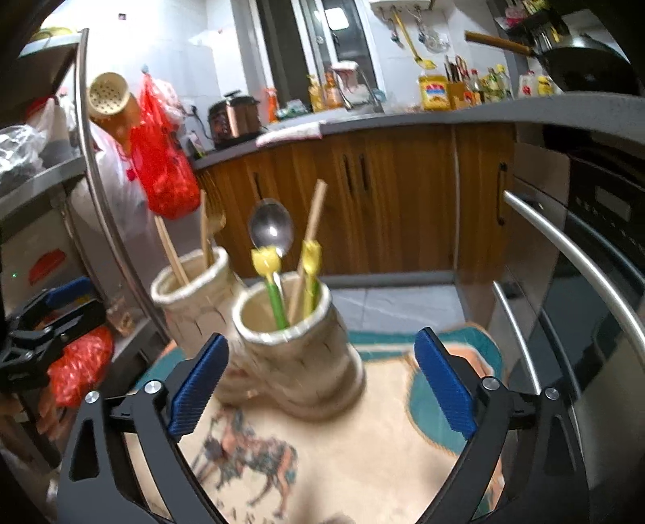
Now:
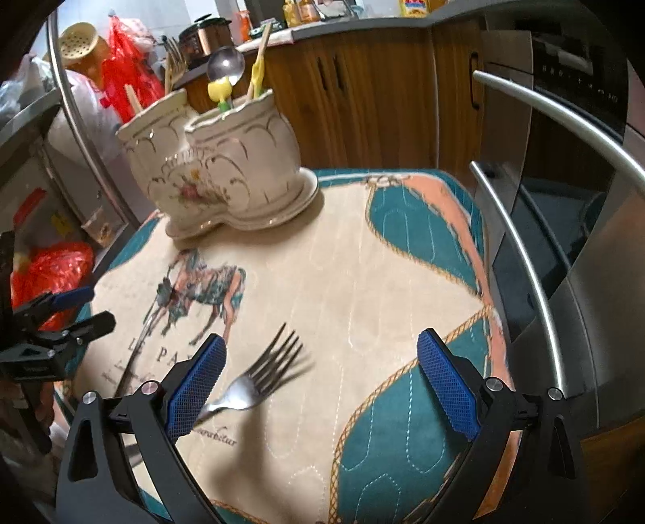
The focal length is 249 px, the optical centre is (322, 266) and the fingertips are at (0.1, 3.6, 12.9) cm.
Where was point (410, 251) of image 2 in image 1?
[443, 443]
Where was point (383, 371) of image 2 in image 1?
out of view
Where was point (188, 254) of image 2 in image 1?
[232, 413]
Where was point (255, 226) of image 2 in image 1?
[303, 412]
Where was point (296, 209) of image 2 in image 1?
[344, 401]
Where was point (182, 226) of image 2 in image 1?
[226, 388]
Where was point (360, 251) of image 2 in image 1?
[401, 440]
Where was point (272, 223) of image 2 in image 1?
[321, 412]
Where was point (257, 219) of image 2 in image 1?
[305, 406]
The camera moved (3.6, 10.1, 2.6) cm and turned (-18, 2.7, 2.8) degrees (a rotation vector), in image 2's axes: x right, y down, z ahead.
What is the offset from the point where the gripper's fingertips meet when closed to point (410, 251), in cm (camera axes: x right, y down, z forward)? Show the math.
In image 1: (443, 443)
Lens distortion: too large to triangulate
Depth ≈ 17.3 cm
Right of the camera ≈ 6.4 cm
Down from the camera ≈ -1.1 cm
From the fingertips = (right, down, depth) - fingertips = (6.4, -1.1, 17.3) - (0.1, 3.6, 12.9) = (6.3, -4.7, 4.4) cm
Would closing now pinch that exact spot? no
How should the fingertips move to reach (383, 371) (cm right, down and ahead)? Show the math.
In image 1: out of view, so can't triangulate
Depth ≈ 12.2 cm
Right of the camera ≈ 3.2 cm
Down from the camera ≈ 5.6 cm
From the fingertips = (right, down, depth) - fingertips = (3.2, 5.6, 12.2) - (0.1, 3.6, 12.9) = (3.1, 2.0, -0.7) cm
Would closing now pinch that exact spot? maybe
